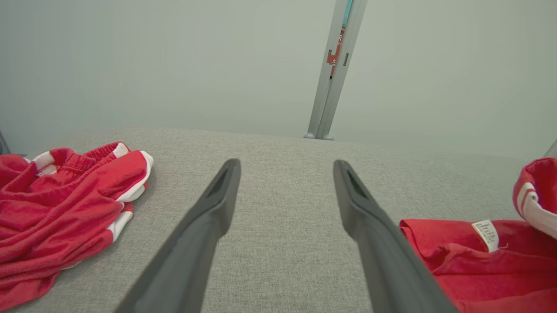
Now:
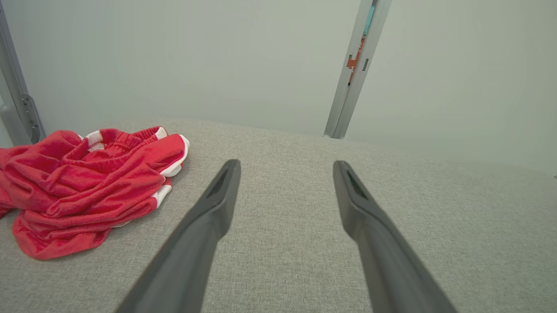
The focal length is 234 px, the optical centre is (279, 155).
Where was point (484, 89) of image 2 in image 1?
[464, 79]
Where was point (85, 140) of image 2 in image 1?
[32, 165]
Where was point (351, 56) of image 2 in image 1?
[331, 51]
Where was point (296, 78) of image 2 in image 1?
[275, 76]
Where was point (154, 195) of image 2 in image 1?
[109, 227]
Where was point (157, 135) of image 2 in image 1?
[115, 152]
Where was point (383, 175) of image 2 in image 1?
[368, 178]
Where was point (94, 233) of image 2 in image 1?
[38, 280]
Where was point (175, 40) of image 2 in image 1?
[142, 40]
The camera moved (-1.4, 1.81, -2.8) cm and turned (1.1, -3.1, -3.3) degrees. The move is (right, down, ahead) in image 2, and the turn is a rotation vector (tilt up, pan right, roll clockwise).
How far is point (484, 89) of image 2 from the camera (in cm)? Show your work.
In image 1: (464, 79)
Lens distortion: too large to triangulate
Depth: about 72.1 cm
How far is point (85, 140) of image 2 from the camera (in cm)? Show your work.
In image 1: (32, 165)
Lens distortion: too large to triangulate
Depth: about 28.1 cm
